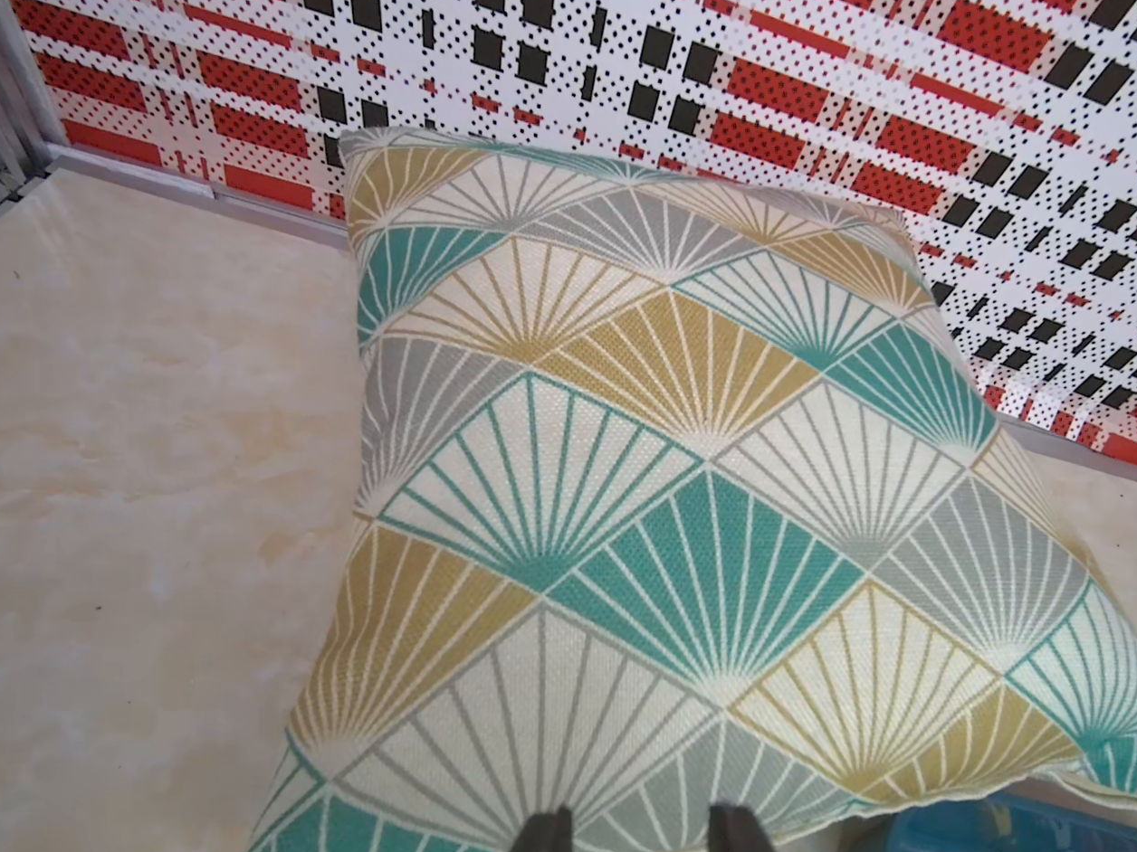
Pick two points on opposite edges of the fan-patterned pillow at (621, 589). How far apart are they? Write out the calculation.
Real span ≈ 32.1 cm
Edge pixels: (519, 146), (682, 851)
Span in pixels = sqrt((682 - 519)^2 + (851 - 146)^2) = 724 px
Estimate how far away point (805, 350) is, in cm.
26.3
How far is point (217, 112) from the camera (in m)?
0.456
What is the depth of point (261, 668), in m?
0.302
